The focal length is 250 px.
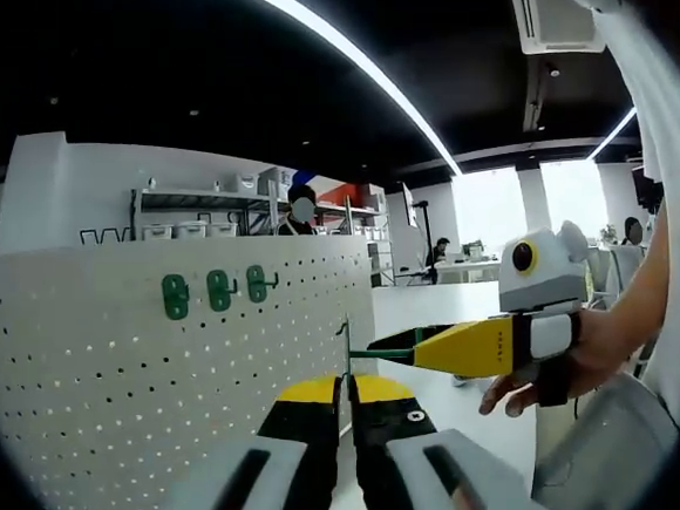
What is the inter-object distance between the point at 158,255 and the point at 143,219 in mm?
2561

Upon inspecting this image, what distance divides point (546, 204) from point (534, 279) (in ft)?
20.21

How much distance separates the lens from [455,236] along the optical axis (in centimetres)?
513.9

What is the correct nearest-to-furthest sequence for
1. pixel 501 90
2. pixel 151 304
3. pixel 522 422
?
pixel 151 304 → pixel 522 422 → pixel 501 90

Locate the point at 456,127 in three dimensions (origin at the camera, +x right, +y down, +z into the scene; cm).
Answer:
(196.3, -216.6, 345.8)

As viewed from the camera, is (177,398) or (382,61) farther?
(382,61)

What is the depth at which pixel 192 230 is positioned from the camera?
1.94 m

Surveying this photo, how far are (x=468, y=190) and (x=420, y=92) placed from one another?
10.408 ft

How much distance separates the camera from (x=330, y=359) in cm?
38.0

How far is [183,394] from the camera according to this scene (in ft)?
0.62

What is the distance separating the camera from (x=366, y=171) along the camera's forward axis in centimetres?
493.1

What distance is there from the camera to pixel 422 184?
18.004ft

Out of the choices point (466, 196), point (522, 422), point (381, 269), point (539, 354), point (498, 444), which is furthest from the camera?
point (466, 196)

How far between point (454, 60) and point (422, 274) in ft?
7.88

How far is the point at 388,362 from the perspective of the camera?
27.07 inches

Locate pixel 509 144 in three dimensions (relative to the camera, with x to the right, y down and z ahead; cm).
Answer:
(328.6, -216.2, 364.7)

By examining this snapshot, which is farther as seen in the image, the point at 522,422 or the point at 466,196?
the point at 466,196

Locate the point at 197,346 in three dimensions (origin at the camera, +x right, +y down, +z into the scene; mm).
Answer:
(-147, 94, 213)

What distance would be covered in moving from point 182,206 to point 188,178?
35.4 cm

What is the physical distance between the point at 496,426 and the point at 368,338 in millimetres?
322

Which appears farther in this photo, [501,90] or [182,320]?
[501,90]

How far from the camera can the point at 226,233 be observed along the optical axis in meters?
2.26

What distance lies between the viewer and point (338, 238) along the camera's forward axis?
42.7 cm
